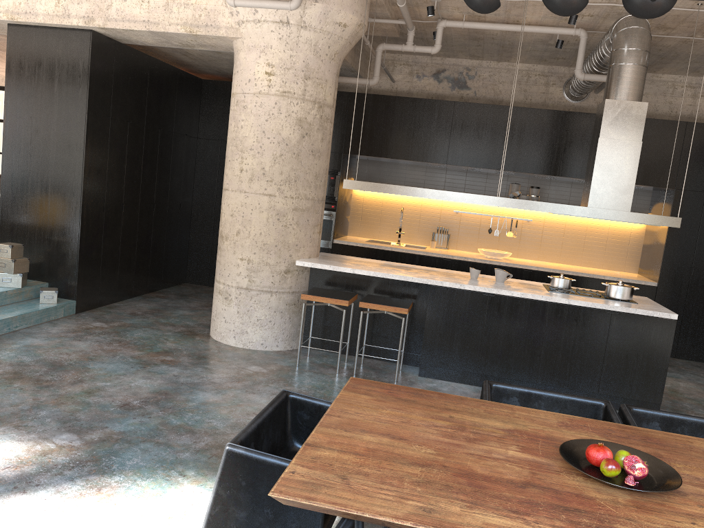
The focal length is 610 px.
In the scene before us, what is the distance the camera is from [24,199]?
21.8ft

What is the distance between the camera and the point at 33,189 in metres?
6.62

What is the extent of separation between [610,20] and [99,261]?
6.24 metres

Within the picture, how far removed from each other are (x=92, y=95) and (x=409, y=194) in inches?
139

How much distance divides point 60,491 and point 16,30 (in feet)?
17.6

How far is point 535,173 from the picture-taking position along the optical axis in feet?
26.5

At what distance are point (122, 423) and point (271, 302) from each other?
2.27 metres

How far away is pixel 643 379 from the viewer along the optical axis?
546 cm

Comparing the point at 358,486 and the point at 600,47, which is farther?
the point at 600,47

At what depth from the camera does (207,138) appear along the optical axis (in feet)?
29.3

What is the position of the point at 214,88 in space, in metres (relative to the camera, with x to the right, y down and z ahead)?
(-2.00, -2.54, 8.83)

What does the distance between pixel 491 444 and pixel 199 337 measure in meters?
4.40

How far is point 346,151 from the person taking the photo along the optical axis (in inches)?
337

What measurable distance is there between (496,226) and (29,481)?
24.2 ft

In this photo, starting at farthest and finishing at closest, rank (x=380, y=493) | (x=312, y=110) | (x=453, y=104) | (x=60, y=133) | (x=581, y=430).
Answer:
(x=453, y=104)
(x=60, y=133)
(x=312, y=110)
(x=581, y=430)
(x=380, y=493)

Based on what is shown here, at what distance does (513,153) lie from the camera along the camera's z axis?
26.6 ft

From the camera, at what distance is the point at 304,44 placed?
18.9ft

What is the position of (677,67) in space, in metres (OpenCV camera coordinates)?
(4.35, -2.62, 8.15)

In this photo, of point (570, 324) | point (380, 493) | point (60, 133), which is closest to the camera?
point (380, 493)

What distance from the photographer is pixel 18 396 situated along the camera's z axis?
14.1 ft

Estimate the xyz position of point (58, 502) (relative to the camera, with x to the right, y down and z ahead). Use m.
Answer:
(-1.47, 1.19, 3.05)

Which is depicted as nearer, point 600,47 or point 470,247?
point 600,47
